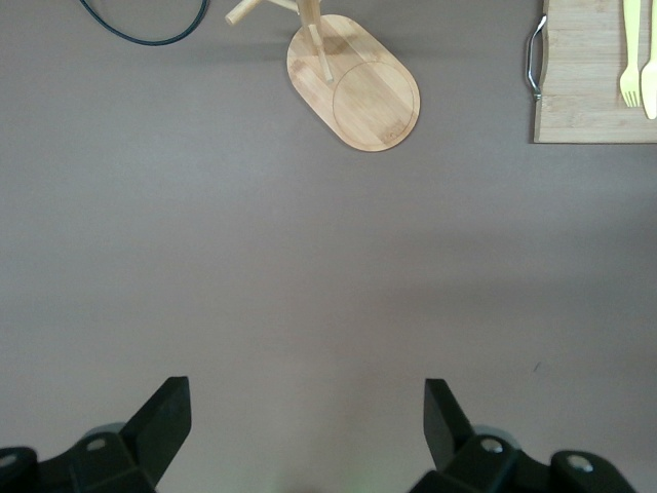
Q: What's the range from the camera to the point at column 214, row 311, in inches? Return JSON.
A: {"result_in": 25.6}
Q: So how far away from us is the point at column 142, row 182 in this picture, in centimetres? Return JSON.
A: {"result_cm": 62.0}
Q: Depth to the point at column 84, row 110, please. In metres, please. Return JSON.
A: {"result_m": 0.606}
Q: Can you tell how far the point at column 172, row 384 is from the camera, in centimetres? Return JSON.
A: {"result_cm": 14.3}
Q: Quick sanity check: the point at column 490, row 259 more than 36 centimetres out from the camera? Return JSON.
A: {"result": true}
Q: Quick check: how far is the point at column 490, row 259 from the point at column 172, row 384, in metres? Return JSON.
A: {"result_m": 0.576}
